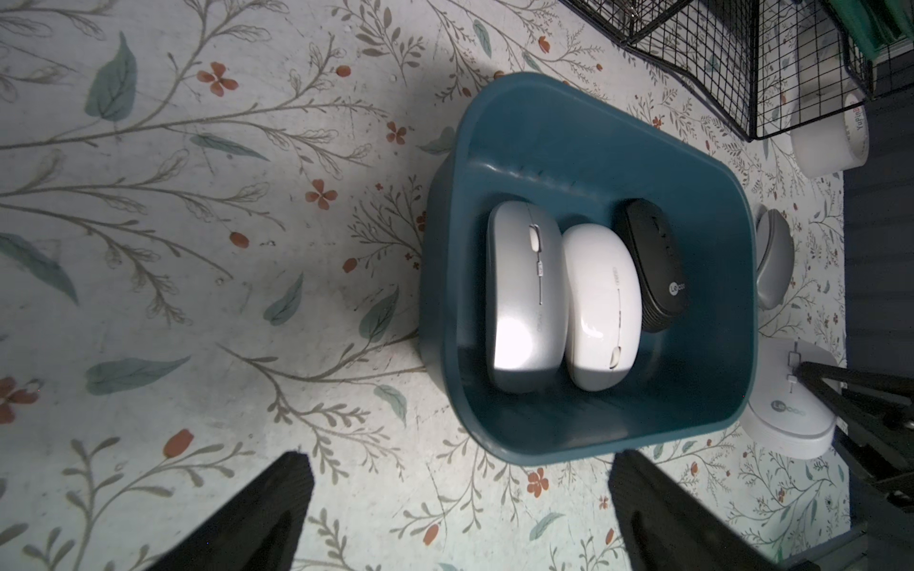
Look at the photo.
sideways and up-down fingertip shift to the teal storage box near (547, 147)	right: 2.2 inches, up: 2.8 inches
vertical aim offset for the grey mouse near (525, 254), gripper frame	up: 0.7 inches
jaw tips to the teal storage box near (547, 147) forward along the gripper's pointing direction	5.8 inches
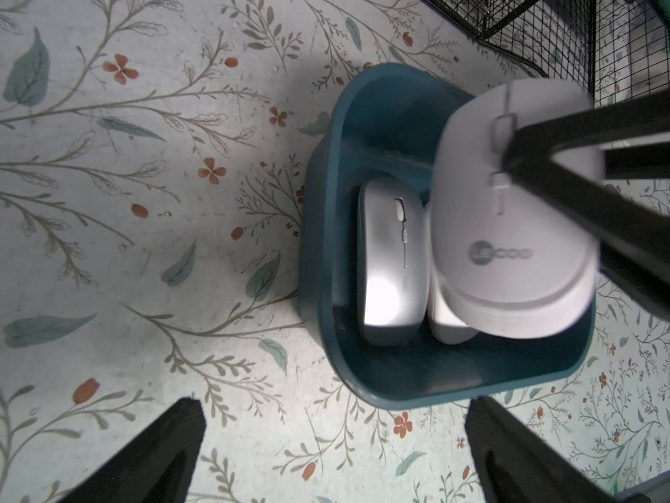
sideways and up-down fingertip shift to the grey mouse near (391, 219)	right: 1.6 inches, up: 0.8 inches
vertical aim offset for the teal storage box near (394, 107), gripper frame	up: 3.3 inches
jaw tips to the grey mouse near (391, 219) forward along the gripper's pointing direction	4.5 inches
